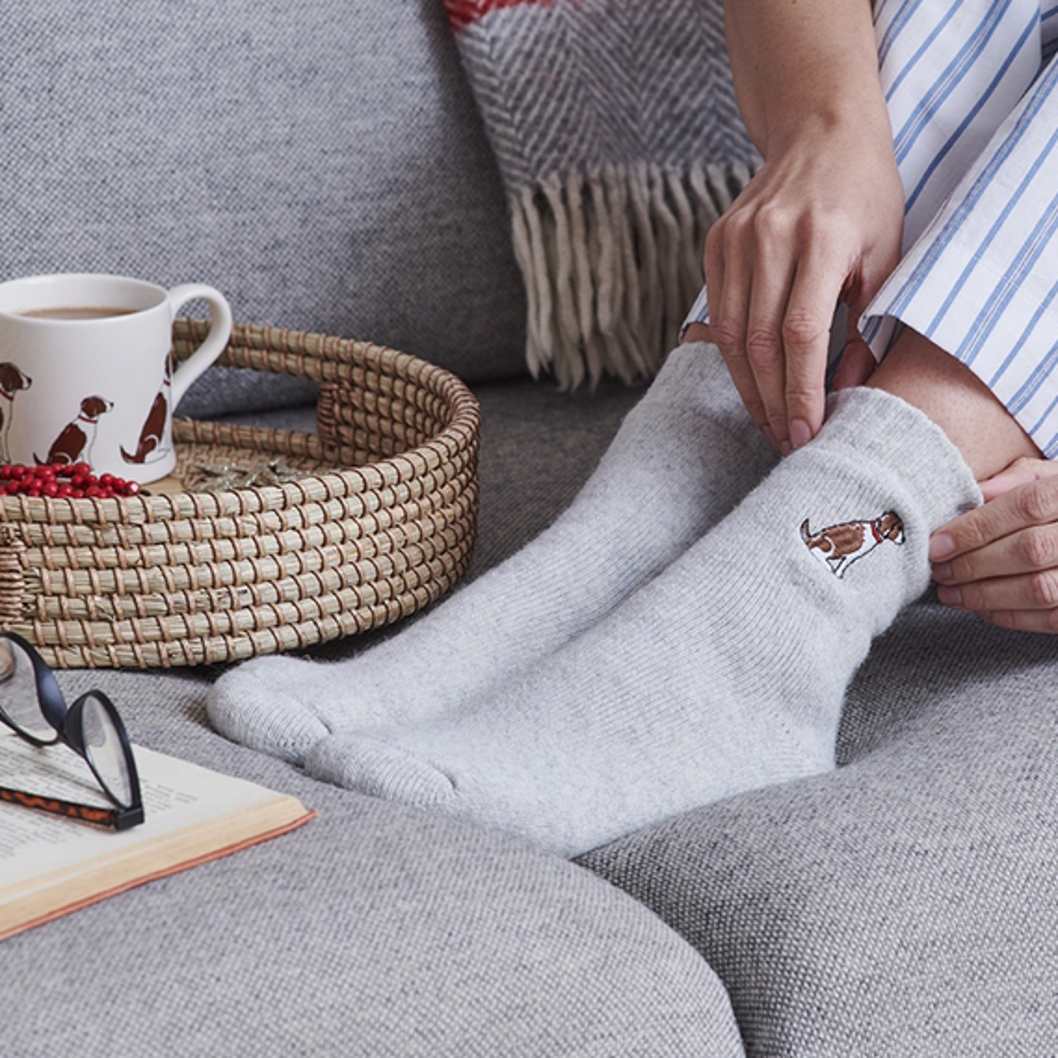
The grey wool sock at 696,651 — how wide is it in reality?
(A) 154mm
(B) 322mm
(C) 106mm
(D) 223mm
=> C
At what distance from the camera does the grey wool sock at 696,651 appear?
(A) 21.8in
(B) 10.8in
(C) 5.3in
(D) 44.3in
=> D
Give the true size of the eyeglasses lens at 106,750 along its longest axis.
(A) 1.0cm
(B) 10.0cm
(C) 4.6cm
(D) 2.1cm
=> C
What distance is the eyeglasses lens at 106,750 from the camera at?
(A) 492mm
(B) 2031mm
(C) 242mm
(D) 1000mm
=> D
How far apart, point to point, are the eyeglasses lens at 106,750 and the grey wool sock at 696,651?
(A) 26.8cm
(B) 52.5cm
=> A
